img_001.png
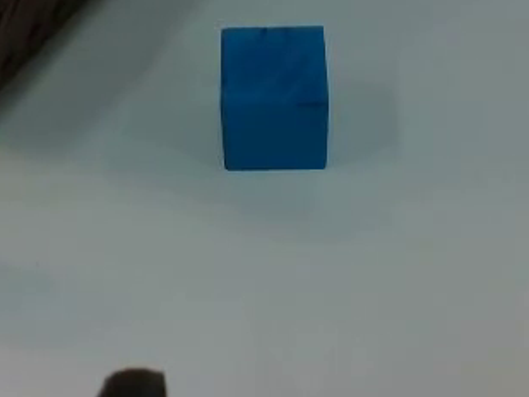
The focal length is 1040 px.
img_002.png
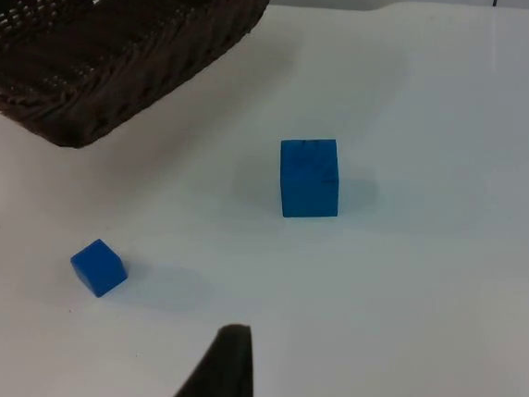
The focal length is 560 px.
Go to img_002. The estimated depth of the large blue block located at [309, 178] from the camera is eighteen inches.
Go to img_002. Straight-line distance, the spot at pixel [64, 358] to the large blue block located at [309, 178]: nine inches.
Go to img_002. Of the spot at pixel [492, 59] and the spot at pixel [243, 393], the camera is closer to the spot at pixel [243, 393].
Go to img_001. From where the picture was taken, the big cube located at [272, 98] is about eighteen inches away.
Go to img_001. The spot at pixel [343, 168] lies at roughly twenty inches from the camera.
